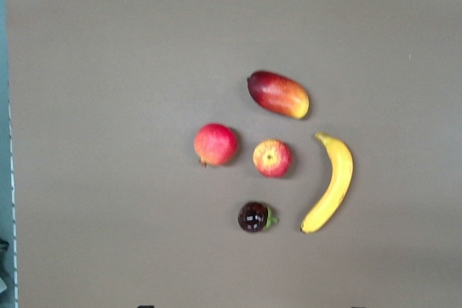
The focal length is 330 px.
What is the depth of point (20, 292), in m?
0.789
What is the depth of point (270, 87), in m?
0.581
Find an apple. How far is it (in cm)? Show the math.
Pixel: (273, 157)
Endpoints: (254, 149), (288, 166)
Size in pixels = √((288 − 254)² + (166 − 149)²) = 38 px
True size ≈ 6.9 cm
Depth = focal length × true size / size in pixels = 330 × 6.9 / 38 = 59.9 cm
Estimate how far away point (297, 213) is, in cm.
65.5
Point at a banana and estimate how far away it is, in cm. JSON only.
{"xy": [322, 211], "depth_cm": 60.3}
